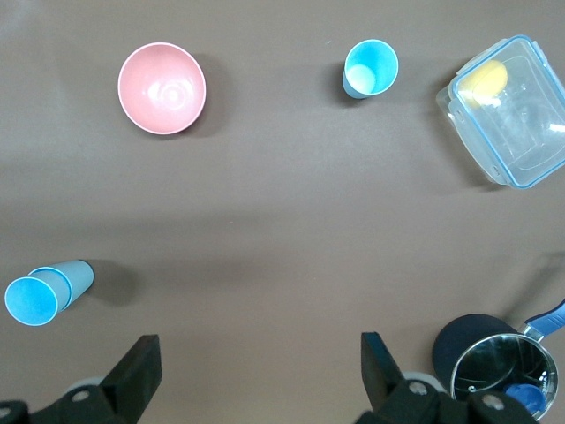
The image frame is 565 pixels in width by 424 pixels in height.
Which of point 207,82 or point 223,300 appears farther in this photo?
point 223,300

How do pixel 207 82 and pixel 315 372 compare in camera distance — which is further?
pixel 315 372

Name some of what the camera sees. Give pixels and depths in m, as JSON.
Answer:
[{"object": "black pot", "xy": [490, 359], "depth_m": 0.577}]

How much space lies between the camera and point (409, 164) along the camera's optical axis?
581mm

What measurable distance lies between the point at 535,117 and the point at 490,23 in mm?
169

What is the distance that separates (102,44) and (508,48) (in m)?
0.64

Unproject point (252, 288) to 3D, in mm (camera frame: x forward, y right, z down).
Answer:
(613, -58, 134)

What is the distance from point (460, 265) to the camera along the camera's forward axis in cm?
60.4

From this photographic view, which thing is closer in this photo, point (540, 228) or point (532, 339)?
point (532, 339)

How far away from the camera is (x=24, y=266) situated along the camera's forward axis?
0.61 m

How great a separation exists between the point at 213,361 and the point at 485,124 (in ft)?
2.01

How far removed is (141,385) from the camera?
12.9 centimetres

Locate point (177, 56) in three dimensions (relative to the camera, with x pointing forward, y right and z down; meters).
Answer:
(0.531, -0.167, -0.246)

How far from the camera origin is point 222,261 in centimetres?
60.7

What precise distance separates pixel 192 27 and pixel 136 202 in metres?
0.31

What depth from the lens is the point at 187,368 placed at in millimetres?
635

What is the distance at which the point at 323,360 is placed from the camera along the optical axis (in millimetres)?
631

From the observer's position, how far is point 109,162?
58.4 cm
